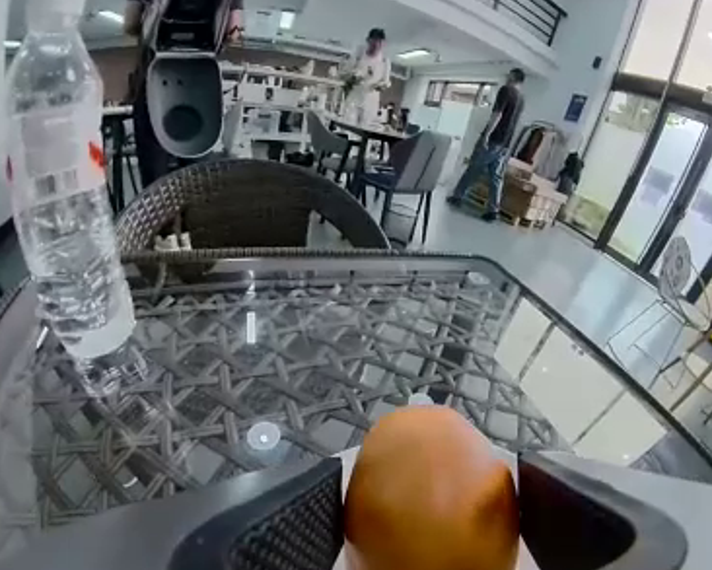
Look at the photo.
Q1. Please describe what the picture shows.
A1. A gripper holds a smooth orange-brown object over a glass-topped woven table with a clear plastic bottle on it, while people, chairs and shelves are visible in the bright room beyond.

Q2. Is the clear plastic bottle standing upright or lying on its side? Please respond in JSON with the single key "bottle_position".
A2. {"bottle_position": "upright"}

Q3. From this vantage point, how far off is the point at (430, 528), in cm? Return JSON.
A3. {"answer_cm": 7.1}

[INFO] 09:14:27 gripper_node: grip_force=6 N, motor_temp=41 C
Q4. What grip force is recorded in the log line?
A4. The recorded grip force is 6 N.

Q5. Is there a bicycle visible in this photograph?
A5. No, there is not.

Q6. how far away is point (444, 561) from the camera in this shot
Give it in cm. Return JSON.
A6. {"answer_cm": 6.6}

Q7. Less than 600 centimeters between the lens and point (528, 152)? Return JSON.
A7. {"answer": true}

